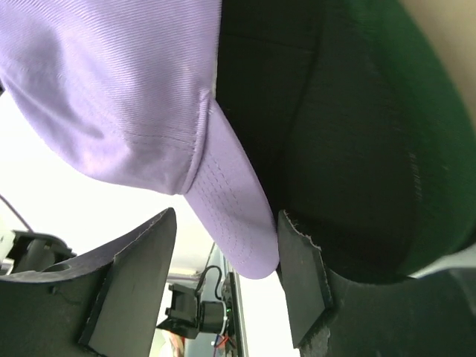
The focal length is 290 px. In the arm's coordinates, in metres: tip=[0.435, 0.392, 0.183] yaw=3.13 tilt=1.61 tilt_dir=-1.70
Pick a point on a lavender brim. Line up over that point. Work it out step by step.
Lavender brim: pixel (238, 223)
Where the gripper would land: (229, 216)
Gap right in the image ~ -0.004 m
Gap up in the image ~ 0.000 m
Image right, in the arm's axes = (cos(yaw), sin(yaw)) = (cos(3.13), sin(3.13)) = (-1.000, 0.012)
Image up, in the arm's axes = (-sin(yaw), cos(yaw)) = (-0.012, -1.000)
Move = gap right * image right + gap up * image up = -0.004 * (-1.000, 0.012) + 0.000 * (-0.012, -1.000) = (0.004, 0.000) m
New position = tip + move = (0.435, 0.392) + (0.004, 0.000) = (0.439, 0.392) m
Distance to move = sqrt(0.004**2 + 0.000**2) = 0.004 m
Lined up already (within 0.02 m)? 0.004 < 0.02, so yes
